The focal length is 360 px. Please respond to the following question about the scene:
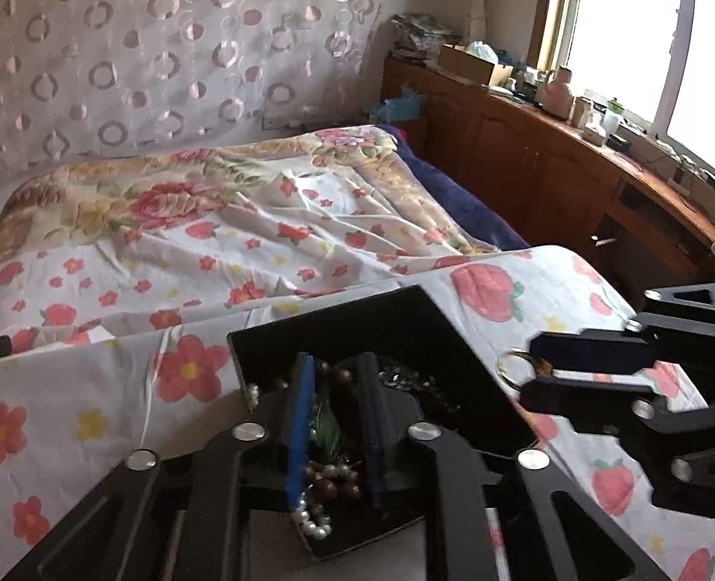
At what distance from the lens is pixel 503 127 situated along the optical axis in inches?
53.08

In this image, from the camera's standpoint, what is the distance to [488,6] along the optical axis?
1.456 metres

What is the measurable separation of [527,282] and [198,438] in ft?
1.094

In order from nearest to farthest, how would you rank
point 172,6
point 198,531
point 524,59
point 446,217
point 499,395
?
point 198,531, point 499,395, point 446,217, point 172,6, point 524,59

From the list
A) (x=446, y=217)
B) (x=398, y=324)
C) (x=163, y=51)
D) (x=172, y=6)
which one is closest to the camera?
(x=398, y=324)

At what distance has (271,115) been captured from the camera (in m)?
1.780

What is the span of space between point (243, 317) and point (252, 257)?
18.40 inches

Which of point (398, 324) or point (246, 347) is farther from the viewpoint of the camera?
point (398, 324)

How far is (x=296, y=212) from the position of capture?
836mm

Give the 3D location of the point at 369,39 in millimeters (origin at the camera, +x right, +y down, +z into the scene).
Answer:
(94, -1433, 1671)

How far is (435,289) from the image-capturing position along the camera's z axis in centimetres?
31.8

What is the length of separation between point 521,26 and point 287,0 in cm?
125.1

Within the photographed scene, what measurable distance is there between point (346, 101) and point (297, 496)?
2.148 m

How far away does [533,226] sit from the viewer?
1.376 m

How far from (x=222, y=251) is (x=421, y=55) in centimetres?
168.9

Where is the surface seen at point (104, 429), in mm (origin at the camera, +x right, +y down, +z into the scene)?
(-164, 94, 176)

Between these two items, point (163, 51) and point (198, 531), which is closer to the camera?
point (198, 531)

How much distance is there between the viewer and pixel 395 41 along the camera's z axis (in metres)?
1.752

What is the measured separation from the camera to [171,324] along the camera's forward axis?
457 millimetres

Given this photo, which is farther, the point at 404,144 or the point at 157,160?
the point at 404,144

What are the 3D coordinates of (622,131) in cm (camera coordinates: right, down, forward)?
(120.4, -68.7, 114.3)

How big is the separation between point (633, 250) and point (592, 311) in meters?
1.068

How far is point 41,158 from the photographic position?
46.59 inches
